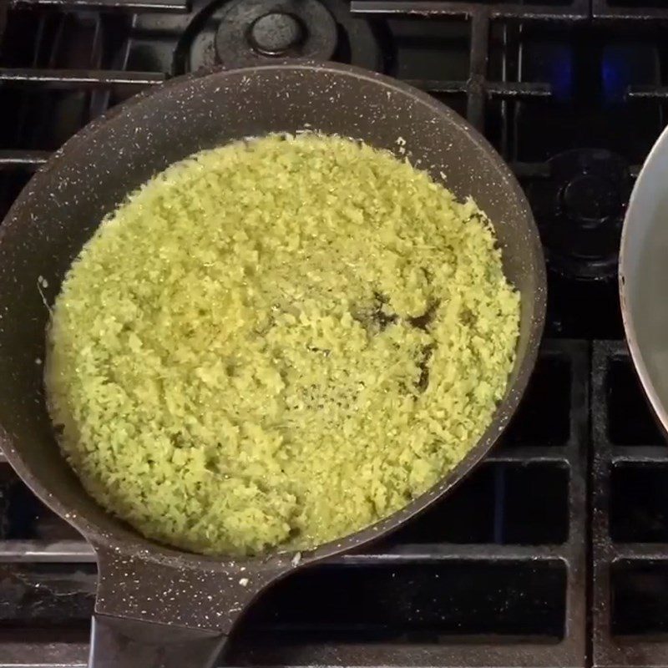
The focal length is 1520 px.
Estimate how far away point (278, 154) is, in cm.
94.4
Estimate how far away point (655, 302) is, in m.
0.832
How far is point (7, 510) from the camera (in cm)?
85.2
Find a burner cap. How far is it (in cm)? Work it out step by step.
Position in the image: (582, 212)
Endpoints: (579, 277), (585, 149)
Apparent span = sqrt((585 - 579)^2 + (277 - 149)^2) = 128 px
True span: about 7.5 cm
Depth = focal length * true span / apparent span = 1520 * 7.5 / 128 = 89.1 cm
